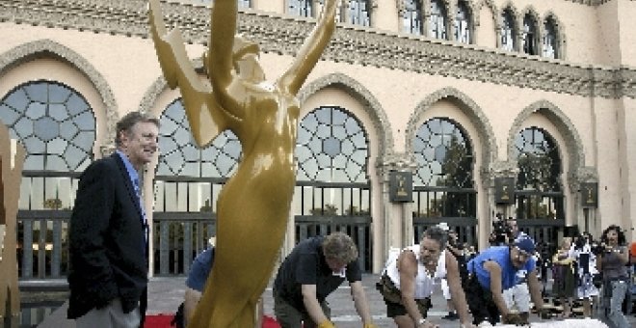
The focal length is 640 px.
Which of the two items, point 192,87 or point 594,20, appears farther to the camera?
point 594,20

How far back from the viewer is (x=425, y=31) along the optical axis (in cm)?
2242

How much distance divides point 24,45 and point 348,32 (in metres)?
9.52

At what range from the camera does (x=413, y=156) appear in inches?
829

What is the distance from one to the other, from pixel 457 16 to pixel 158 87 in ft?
38.0

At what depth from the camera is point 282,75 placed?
3068mm

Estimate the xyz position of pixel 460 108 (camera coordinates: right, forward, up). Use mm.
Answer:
(5054, 22594, 1970)

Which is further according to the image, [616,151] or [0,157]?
[616,151]

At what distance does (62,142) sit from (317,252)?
568 inches

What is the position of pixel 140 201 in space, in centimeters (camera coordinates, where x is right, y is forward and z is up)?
(-86, 307, -18)

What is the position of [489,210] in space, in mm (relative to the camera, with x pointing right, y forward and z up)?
(6044, 22453, -1651)

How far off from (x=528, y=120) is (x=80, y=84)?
52.1 feet

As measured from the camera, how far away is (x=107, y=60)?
17.3m

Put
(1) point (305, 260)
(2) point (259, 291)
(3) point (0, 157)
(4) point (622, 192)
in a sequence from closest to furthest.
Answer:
(2) point (259, 291)
(1) point (305, 260)
(3) point (0, 157)
(4) point (622, 192)

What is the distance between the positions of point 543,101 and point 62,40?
55.0 ft

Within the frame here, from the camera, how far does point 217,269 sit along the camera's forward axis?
2.77 meters

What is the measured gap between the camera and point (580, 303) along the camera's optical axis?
41.8 ft

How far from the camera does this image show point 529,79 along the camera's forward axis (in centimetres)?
2364

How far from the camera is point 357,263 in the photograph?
194 inches

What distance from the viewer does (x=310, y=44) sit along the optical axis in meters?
3.07

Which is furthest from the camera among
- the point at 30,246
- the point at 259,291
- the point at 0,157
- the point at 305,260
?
the point at 30,246

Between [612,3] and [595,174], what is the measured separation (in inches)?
279

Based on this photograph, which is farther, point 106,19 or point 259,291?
point 106,19
